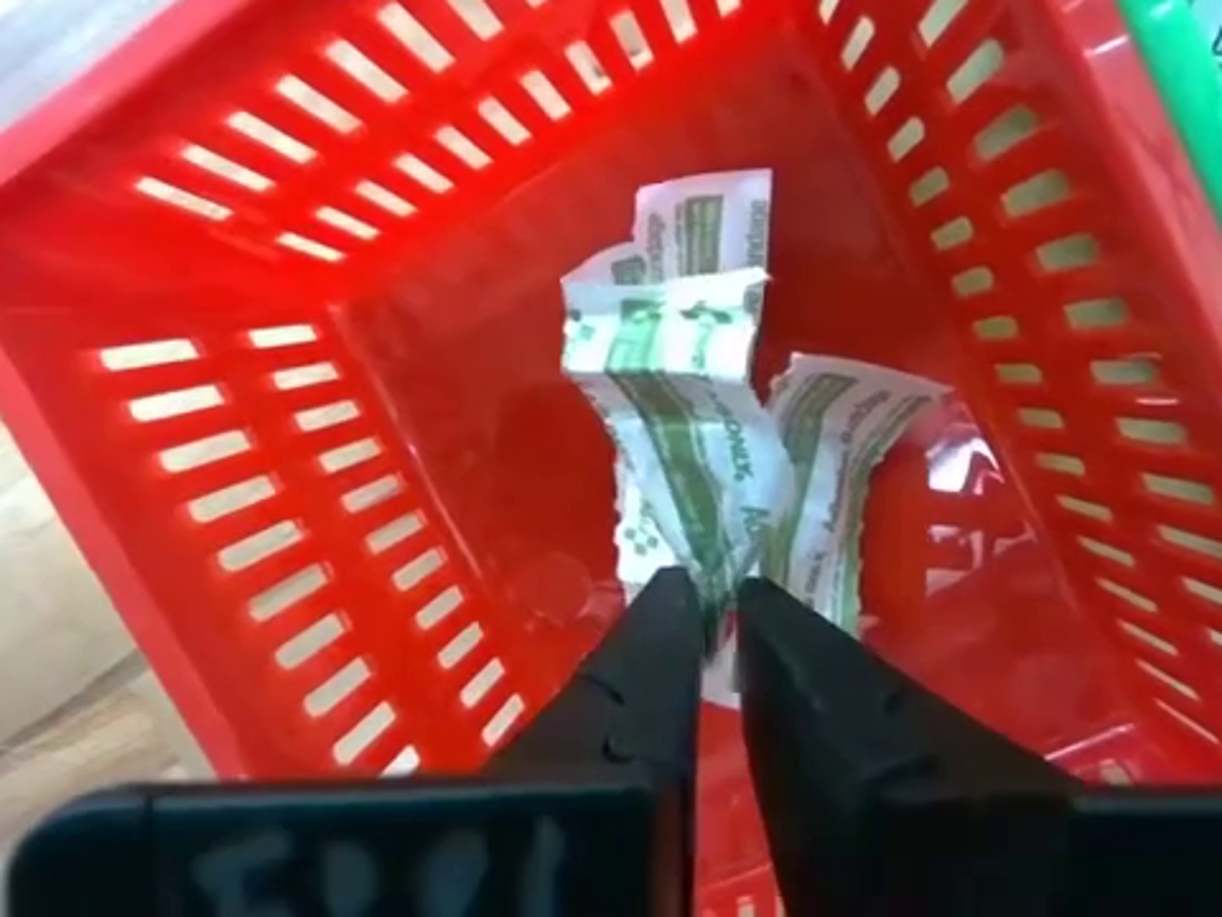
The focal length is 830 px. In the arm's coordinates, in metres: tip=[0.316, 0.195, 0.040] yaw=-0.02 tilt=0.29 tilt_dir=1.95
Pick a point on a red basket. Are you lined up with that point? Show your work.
Red basket: at (57, 281)
Going straight down, the gripper lands at: (729, 567)
Offset right in the image ≈ -0.076 m
Offset up in the image ≈ 0.041 m
Image right, in the arm's axes = (cos(yaw), sin(yaw)) = (cos(-0.02), sin(-0.02)) = (1.000, -0.020)
Image up, in the arm's axes = (-sin(yaw), cos(yaw)) = (0.020, 1.000)
Move = offset right × image right + offset up × image up = -0.076 × (1.000, -0.020) + 0.041 × (0.020, 1.000) = (-0.075, 0.043) m
Target = tip + move = (0.316, 0.195) + (-0.075, 0.043) = (0.241, 0.238) m
Length of the move = √((-0.075)² + 0.043²) = 0.086 m
Lined up (within 0.02 m)? 0.086 ≥ 0.02, so no
